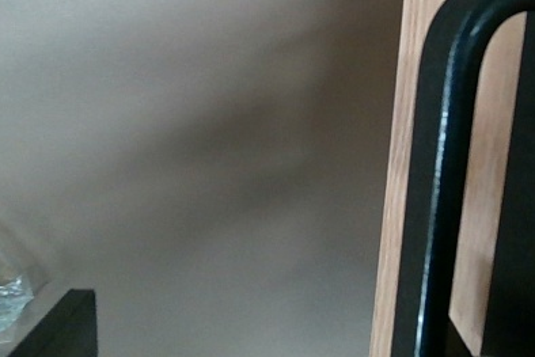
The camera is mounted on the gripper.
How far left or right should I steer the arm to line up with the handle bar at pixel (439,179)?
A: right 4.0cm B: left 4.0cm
A

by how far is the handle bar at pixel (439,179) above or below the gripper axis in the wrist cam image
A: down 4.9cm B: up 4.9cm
B

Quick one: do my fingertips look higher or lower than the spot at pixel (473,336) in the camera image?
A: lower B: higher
B

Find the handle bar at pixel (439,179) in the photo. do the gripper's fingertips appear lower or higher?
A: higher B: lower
B

